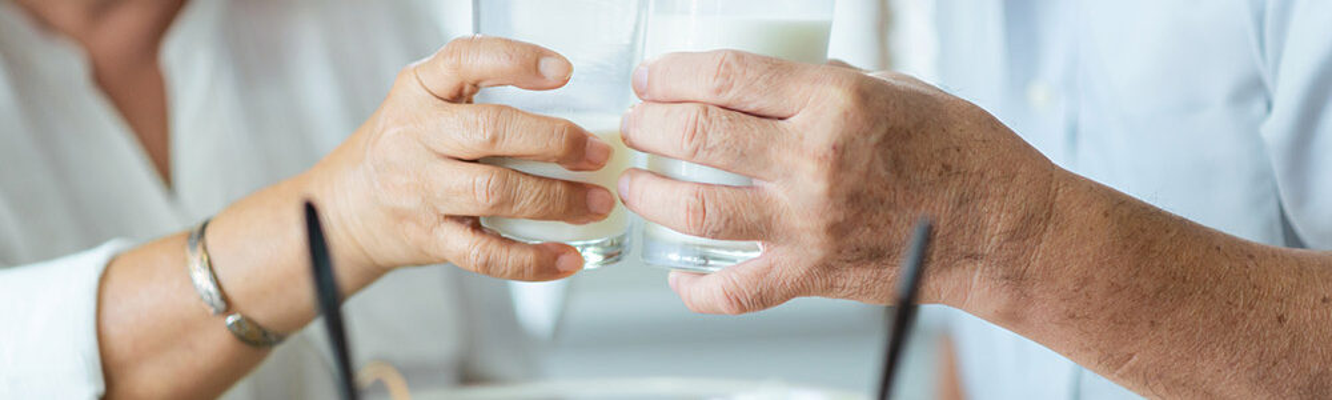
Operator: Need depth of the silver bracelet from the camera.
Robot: 19.7 in
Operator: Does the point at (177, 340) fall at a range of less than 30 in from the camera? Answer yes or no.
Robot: Yes
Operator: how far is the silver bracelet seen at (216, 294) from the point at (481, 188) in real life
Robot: 6.3 in
